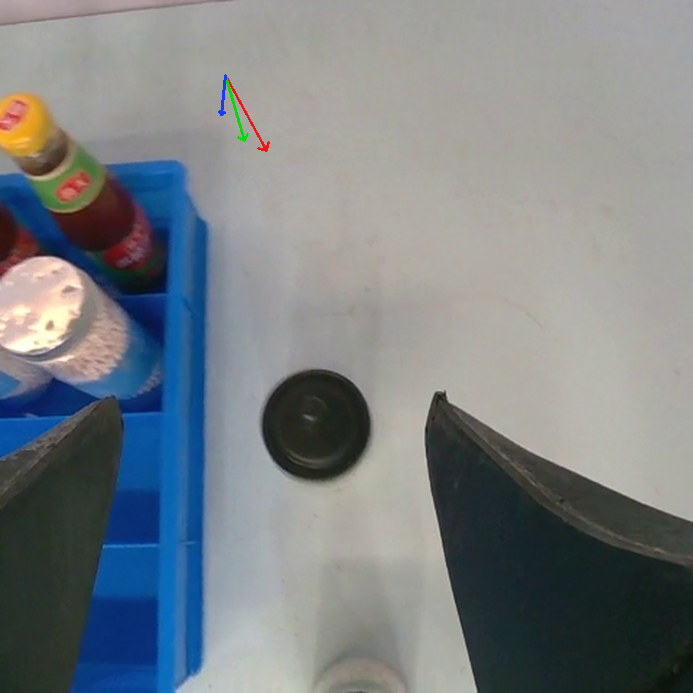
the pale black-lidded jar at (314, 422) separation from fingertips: 0.194 m
